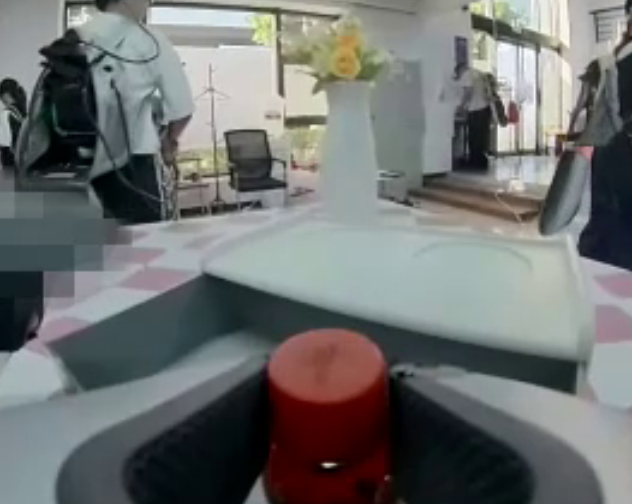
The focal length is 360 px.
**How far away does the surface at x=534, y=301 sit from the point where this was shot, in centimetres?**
approximately 18.0 centimetres

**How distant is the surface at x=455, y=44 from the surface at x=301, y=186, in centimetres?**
approximately 307.4 centimetres

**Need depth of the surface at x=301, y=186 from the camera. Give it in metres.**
approximately 4.336 metres

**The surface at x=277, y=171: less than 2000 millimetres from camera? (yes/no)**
no

